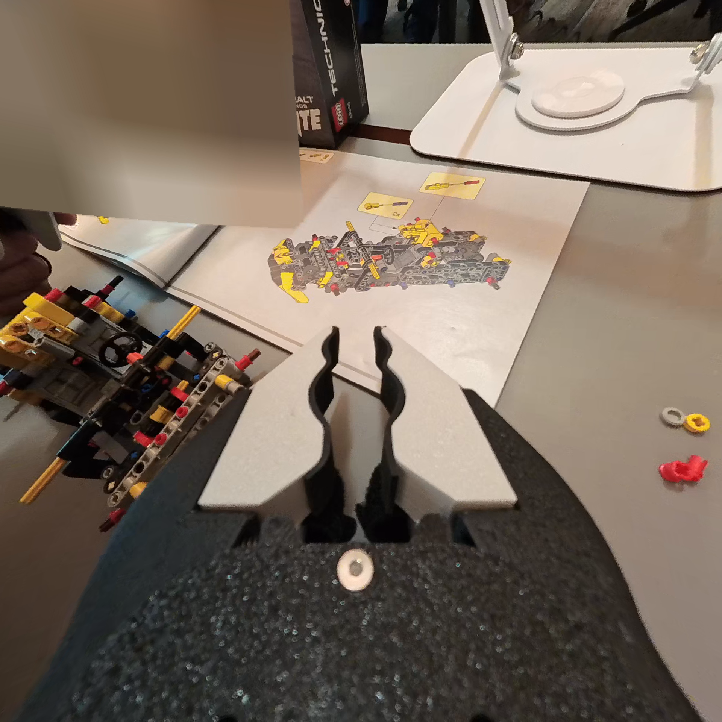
Which is nearer in depth, the spot at pixel (657, 705) or the open instruction booklet at (390, 312)? Answer in JSON. -> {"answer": "spot at pixel (657, 705)"}
Roughly how far is the open instruction booklet at (390, 312) from the black lego box at (332, 78) in the actual scene? (Unit: millimeters) Answer in JSON. -> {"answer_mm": 219}
I'd like the distance from the camera to the black lego box at (332, 78). (Unit: millimeters) Answer in JSON. -> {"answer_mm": 253}
Quick one: depth of the spot at pixel (122, 483)? (Unit: millimeters) Answer in JSON. -> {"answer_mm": 148}
The spot at pixel (605, 295) and the yellow bush at (697, 422): distance? (Unit: millimeters) Answer in JSON. -> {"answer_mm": 74}
Is the yellow bush at (697, 422) nearer the camera than the spot at pixel (654, 597), or is it the reverse? Answer in JSON. -> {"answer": "spot at pixel (654, 597)"}
